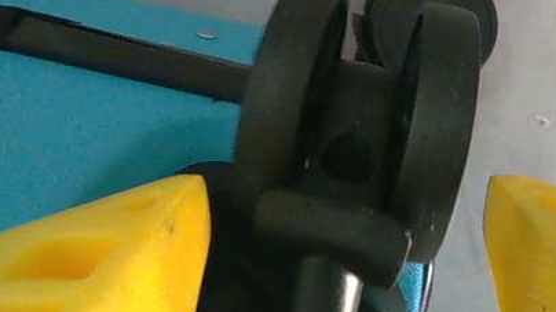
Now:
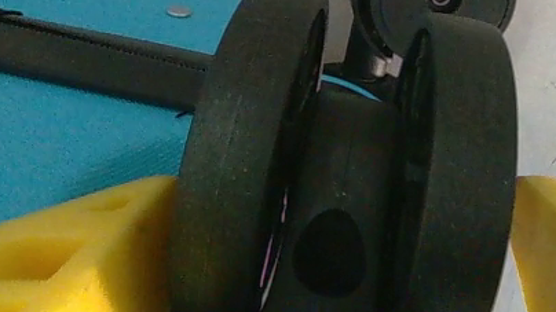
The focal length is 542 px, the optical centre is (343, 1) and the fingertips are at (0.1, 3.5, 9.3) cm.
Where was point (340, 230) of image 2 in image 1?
[354, 145]
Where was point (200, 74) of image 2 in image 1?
[230, 70]
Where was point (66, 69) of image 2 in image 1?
[119, 63]
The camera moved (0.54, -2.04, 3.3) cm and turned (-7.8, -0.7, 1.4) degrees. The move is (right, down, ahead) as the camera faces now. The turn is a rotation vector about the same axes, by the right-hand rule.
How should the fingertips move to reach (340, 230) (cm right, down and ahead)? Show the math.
In image 1: (354, 145)
Lens distortion: small
Without the rotation = (354, 145) rotated by (7.8, 0.7, -1.4) degrees = (363, 68)
Shift in y = 68 - 230 = -162 px
Pixels from centre = 68 - 1 = 67 px
Depth = (focal length * move down - pixels from centre * move ahead) / shift = (542 * (-2.04) - 67 * 3.3) / (-162) = (-1105.68 - 221.1) / (-162) = -1326.78 / (-162) = 8.2 cm
Right of the camera = (x - centre x) * depth / focal length = (340 - 343) * 8.2 / 542 = 0.0 cm
Down from the camera = (y - centre y) * depth / focal length = (230 - 1) * 8.2 / 542 = 3.5 cm
Offset = (right, down, depth) - fingertips = (0.0, 3.5, 8.2) - (0.1, 3.5, 9.3) = (-0.1, 0.0, -1.1) cm
Between the fingers? yes
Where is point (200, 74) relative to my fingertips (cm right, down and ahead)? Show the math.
In image 1: (230, 70)
Lens distortion: small
Without the rotation = (230, 70) rotated by (7.8, 0.7, -1.4) degrees = (239, -2)
Shift in y = -2 - 74 = -76 px
Pixels from centre = -2 - 1 = -3 px
Depth = (focal length * move down - pixels from centre * move ahead) / shift = (542 * (-2.04) - (-3) * 3.3) / (-76) = (-1105.68 - (-9.9)) / (-76) = -1095.78 / (-76) = 14.4 cm
Right of the camera = (x - centre x) * depth / focal length = (200 - 343) * 14.4 / 542 = -3.8 cm
Down from the camera = (y - centre y) * depth / focal length = (74 - 1) * 14.4 / 542 = 1.9 cm
Offset = (right, down, depth) - fingertips = (-3.8, 1.9, 14.4) - (0.1, 3.5, 9.3) = (-3.9, -1.6, 5.1) cm
Between the fingers? no
